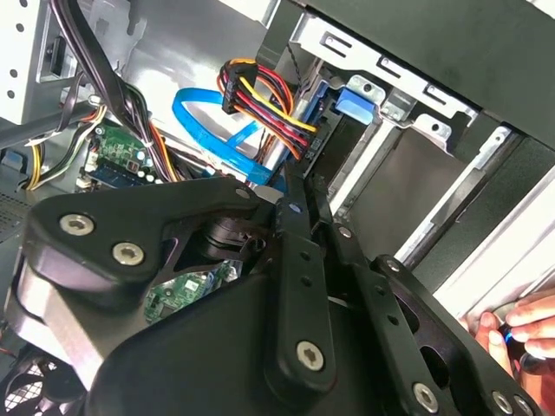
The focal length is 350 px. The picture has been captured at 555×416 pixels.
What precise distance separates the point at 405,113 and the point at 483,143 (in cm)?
3.5

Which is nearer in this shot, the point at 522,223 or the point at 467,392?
the point at 467,392

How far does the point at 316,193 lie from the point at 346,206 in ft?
0.655

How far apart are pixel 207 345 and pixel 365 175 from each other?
0.282 m

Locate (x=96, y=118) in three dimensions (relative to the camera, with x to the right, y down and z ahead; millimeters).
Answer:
(-152, -74, 290)

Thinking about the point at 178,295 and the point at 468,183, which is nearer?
the point at 468,183

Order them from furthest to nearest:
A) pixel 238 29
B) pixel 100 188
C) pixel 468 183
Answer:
1. pixel 100 188
2. pixel 238 29
3. pixel 468 183

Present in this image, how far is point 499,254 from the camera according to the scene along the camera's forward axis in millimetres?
363

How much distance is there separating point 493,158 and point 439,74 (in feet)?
0.154

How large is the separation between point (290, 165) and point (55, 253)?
109 millimetres

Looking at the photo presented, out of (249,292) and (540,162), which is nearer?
(249,292)

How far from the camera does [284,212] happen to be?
0.117 meters

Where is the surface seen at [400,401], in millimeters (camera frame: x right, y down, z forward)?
(23, 37, 64)

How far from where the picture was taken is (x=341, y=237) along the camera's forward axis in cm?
12.4

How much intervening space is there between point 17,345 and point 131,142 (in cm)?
23.4

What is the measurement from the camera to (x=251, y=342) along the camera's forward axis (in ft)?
0.232

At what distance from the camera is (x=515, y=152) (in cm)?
14.2

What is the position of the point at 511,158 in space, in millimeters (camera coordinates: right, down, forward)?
(99, -20, 143)

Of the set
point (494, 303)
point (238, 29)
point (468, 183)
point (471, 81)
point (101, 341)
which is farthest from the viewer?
point (494, 303)

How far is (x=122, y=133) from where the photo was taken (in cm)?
31.6

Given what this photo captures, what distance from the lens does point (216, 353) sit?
0.214 feet

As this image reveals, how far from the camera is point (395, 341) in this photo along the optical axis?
7.9 centimetres

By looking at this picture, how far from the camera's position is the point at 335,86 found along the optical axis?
15.3 cm
